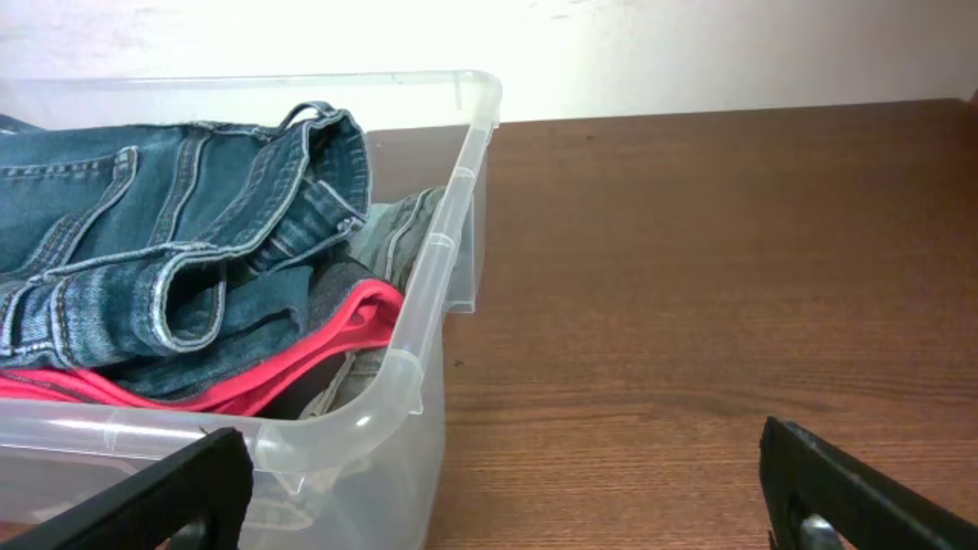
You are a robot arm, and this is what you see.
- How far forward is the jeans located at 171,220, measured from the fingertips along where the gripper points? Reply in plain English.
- Roughly 179 mm ahead of the tips.
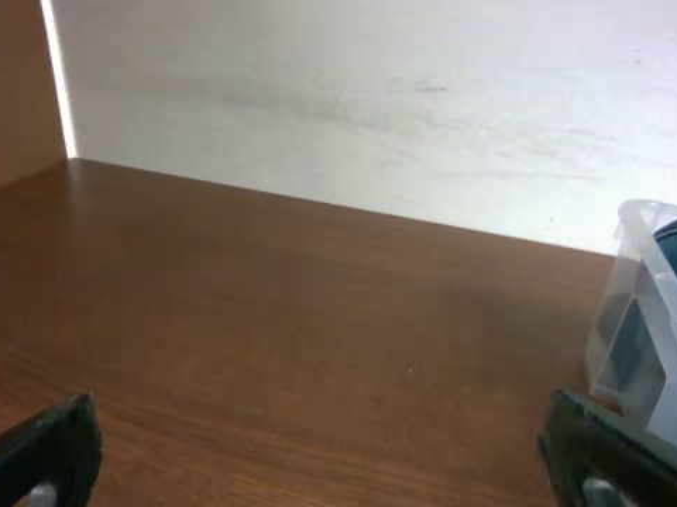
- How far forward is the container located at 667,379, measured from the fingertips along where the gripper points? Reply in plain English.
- Roughly 115 mm ahead of the tips.
